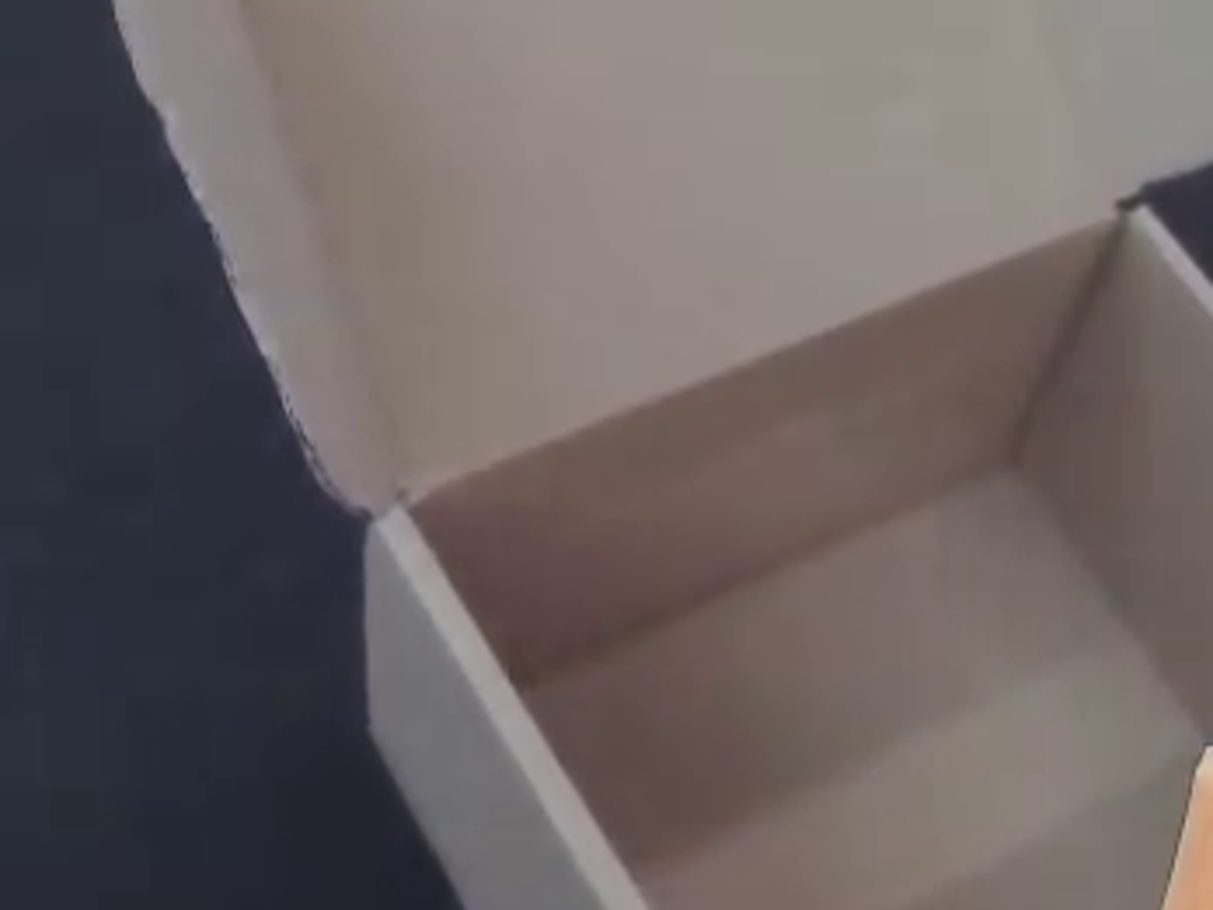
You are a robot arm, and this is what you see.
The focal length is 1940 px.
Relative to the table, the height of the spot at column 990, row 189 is 98 mm.
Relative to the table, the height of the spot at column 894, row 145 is 106 mm.
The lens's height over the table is 361 mm.
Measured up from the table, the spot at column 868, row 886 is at 0 mm.
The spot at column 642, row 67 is 123 mm above the table.
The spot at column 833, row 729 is 0 mm above the table.
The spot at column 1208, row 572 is 37 mm above the table.
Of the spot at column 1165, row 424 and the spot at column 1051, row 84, the spot at column 1051, row 84 is higher.
